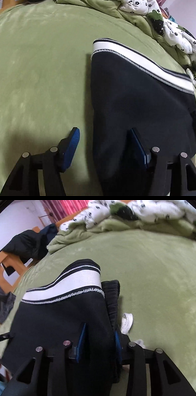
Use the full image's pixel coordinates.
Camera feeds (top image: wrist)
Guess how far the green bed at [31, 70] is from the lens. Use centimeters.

15.1 centimeters

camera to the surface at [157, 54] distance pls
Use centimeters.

43.3 centimeters

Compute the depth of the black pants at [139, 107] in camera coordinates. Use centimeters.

14.3 centimeters

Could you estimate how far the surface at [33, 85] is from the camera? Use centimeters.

14.1 centimeters

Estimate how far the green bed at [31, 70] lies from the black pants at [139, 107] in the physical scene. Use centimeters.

19.2 centimeters

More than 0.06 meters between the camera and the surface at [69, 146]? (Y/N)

Y

